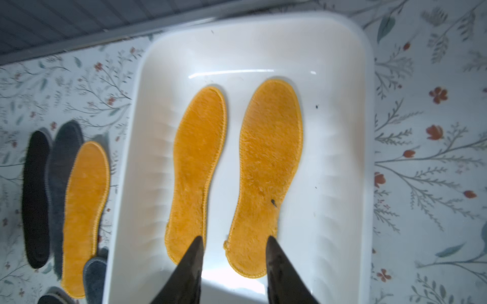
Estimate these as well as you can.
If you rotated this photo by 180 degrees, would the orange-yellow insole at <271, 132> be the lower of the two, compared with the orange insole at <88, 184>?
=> Yes
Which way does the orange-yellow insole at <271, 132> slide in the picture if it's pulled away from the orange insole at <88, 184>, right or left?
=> Right
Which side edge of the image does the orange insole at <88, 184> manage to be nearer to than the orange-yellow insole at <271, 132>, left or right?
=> Left
